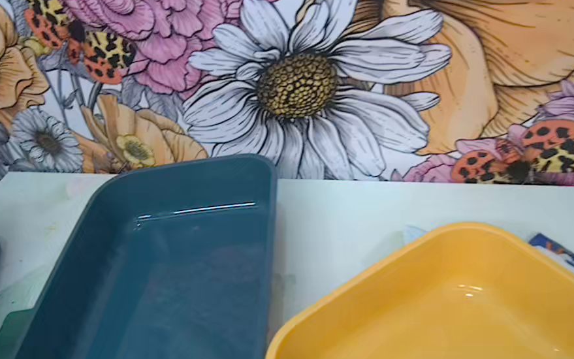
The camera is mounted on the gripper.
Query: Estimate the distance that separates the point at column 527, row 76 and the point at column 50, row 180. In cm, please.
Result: Somewhere around 69.4cm.
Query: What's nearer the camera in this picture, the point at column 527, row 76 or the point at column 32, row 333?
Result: The point at column 32, row 333 is closer.
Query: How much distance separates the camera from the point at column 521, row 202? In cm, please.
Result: About 50.3cm.
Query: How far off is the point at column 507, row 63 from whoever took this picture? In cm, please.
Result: I'd estimate 48.7cm.
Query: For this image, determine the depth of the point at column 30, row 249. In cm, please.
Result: I'd say 59.8cm.
